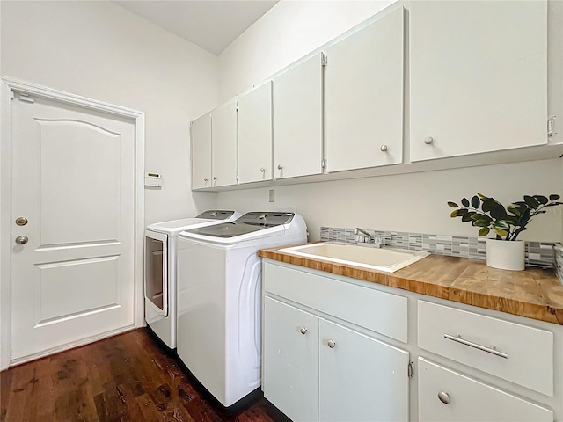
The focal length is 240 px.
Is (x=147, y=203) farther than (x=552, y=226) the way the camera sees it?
Yes

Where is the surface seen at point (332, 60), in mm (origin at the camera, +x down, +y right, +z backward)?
(-848, 289, -1350)

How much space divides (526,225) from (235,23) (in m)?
2.81

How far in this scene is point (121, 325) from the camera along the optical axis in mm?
2238

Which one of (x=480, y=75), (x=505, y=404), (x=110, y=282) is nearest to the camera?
(x=505, y=404)

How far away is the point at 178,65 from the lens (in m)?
2.57

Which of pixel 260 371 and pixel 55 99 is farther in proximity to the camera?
pixel 55 99

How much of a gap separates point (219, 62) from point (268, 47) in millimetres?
916

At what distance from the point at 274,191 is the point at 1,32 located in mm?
2229

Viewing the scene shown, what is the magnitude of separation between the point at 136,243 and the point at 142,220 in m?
0.23

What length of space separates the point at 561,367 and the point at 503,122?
76 cm

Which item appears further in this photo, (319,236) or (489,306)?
(319,236)

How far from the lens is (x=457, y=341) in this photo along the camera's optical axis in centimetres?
72

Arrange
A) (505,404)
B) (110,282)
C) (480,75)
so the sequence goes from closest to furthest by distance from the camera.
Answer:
(505,404) < (480,75) < (110,282)

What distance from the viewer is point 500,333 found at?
66cm

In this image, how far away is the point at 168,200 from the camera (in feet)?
8.29

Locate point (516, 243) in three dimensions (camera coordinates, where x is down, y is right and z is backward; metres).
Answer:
(0.12, 0.91, -0.93)

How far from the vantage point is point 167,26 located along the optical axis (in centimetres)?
242

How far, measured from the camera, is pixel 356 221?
64.6 inches

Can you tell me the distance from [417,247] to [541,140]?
72 centimetres

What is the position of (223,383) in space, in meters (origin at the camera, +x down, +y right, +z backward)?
(0.94, -0.31, -1.31)

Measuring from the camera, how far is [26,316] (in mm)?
1806

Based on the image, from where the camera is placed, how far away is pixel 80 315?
2.03m
